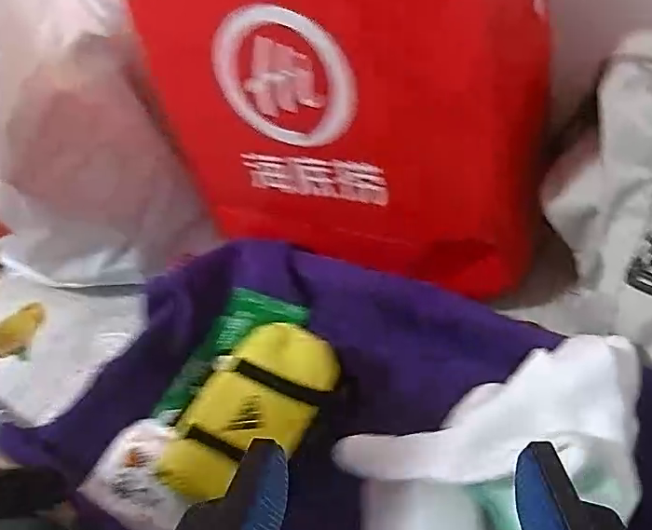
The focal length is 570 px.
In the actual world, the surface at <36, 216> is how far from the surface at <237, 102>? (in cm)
I get 17.7 cm.
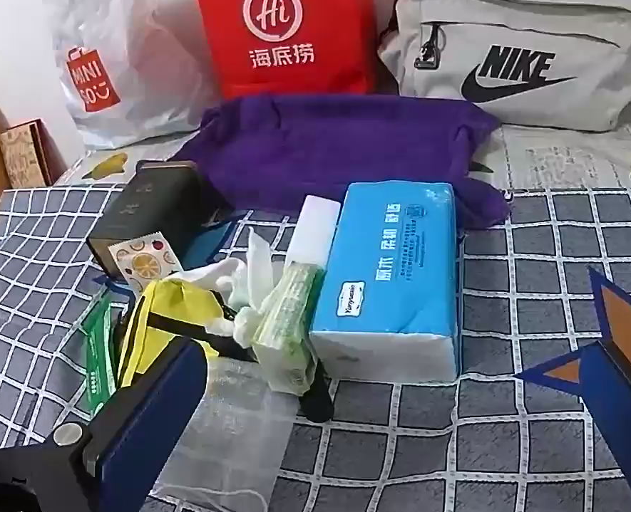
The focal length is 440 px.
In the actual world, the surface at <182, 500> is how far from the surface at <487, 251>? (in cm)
I get 30.7 cm.
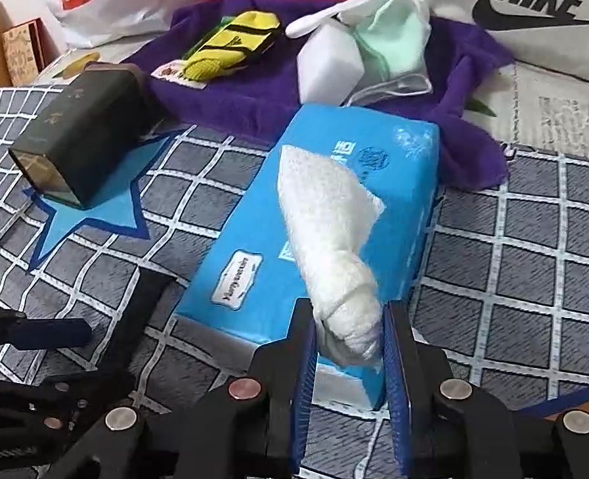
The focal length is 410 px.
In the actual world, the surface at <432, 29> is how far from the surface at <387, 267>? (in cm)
I get 30.6 cm.
